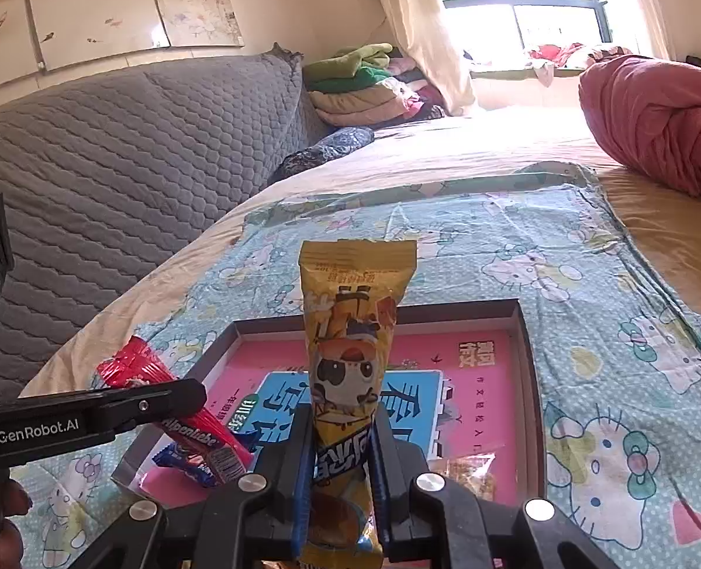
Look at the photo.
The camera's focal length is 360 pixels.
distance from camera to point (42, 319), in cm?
around 49.4cm
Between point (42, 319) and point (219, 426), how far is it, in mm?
around 607mm
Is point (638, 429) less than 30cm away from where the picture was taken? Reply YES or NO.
YES
